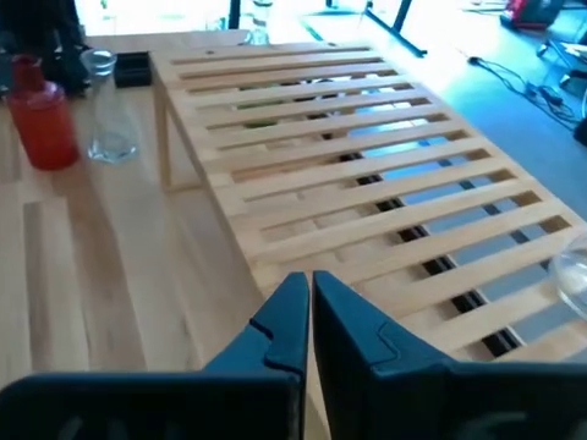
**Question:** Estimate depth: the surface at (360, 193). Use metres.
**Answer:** Approx. 0.280 metres

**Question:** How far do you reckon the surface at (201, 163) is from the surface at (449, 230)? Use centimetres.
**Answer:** Approx. 17.5 centimetres

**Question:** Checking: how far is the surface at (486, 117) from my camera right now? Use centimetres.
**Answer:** Approx. 251.1 centimetres

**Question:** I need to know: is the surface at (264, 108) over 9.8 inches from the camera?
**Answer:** Yes

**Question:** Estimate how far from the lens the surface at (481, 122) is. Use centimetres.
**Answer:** Approx. 245.3 centimetres

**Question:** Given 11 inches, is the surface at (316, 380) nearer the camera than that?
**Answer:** Yes

